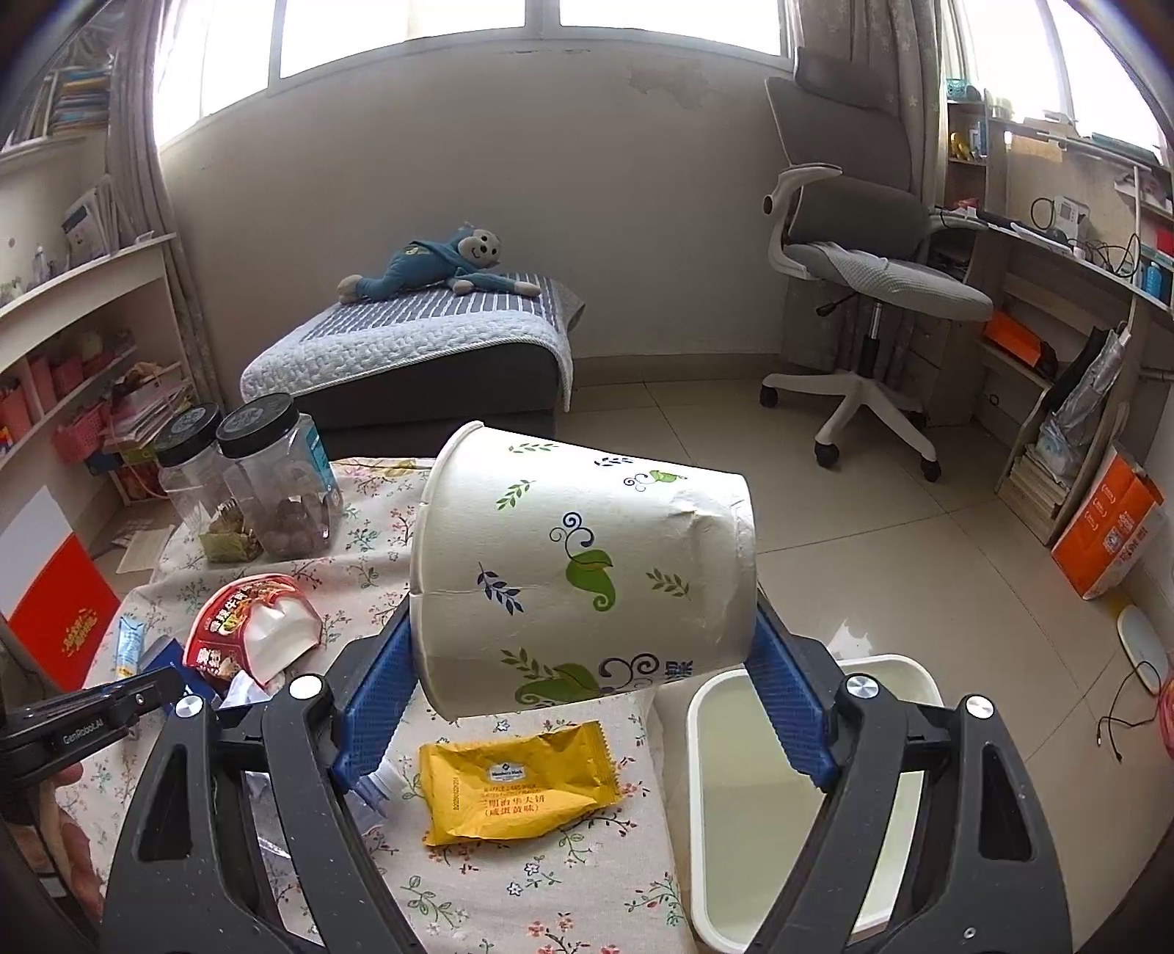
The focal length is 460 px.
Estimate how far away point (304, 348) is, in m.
0.614
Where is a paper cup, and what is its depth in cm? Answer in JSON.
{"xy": [572, 574], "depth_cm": 9.2}
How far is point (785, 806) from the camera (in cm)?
35.5
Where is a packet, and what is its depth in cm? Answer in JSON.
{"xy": [503, 789], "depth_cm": 23.3}
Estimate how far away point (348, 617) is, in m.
0.351
